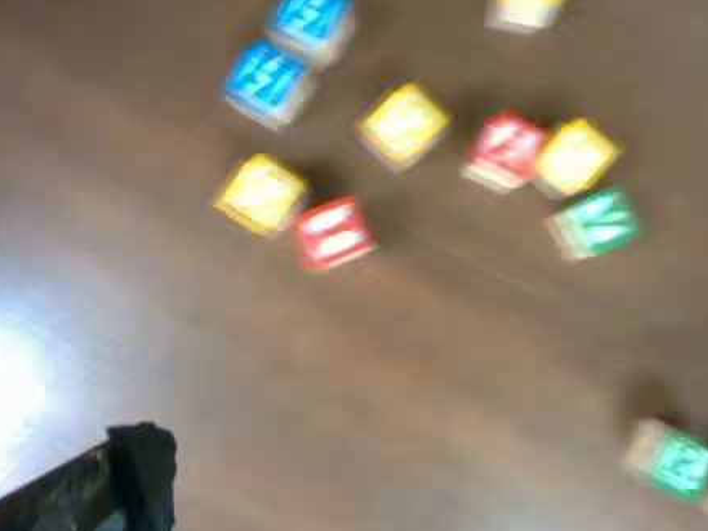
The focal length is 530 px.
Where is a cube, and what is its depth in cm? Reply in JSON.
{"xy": [333, 236], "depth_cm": 28.3}
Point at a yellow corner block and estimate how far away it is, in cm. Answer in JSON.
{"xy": [262, 191], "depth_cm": 28.4}
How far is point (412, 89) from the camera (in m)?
0.290
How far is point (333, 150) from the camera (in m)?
0.317
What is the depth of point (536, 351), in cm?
31.5
